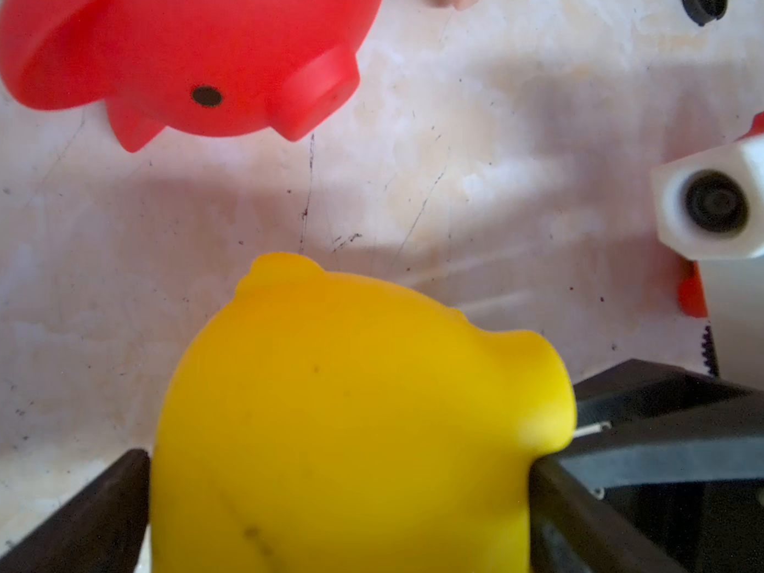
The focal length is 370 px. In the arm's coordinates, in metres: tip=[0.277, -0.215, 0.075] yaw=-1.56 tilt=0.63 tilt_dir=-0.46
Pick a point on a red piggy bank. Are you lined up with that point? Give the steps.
Red piggy bank: pixel (210, 31)
Where the gripper would land if lowered straight down: (329, 469)
Gap right in the picture ≈ -0.032 m
Gap up in the picture ≈ 0.095 m
Picture right, in the arm's axes = (cos(yaw), sin(yaw)) = (cos(-1.56), sin(-1.56)) = (0.011, -1.000)
Picture up, in the arm's axes = (-sin(yaw), cos(yaw)) = (1.000, 0.011)
Move = gap right × picture right + gap up × picture up = -0.032 × (0.011, -1.000) + 0.095 × (1.000, 0.011) = (0.095, 0.033) m
Target = tip + move = (0.277, -0.215) + (0.095, 0.033) = (0.372, -0.182) m
Distance to move = √(0.095² + 0.033²) = 0.101 m
Lined up (within 0.02 m)? 0.101 ≥ 0.02, so no
